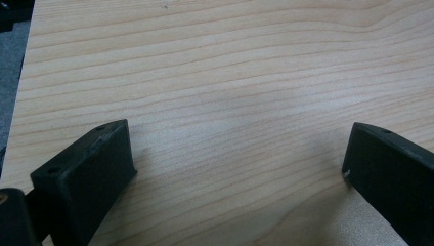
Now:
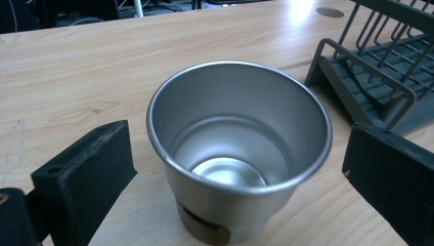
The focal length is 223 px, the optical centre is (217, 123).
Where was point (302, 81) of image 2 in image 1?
out of view
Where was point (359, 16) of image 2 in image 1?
out of view
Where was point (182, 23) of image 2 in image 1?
out of view
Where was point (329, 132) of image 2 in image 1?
moved
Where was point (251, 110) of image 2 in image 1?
out of view
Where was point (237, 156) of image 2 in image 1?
out of view
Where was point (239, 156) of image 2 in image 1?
out of view
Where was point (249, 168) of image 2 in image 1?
out of view
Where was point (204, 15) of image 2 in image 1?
out of view
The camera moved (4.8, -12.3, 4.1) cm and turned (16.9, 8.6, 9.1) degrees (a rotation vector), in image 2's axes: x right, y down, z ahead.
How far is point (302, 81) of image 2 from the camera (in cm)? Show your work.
Same point in image 1: out of view, so can't triangulate
Depth: about 25.5 cm
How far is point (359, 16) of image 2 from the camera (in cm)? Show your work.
Same point in image 1: out of view, so can't triangulate
Depth: about 39.6 cm
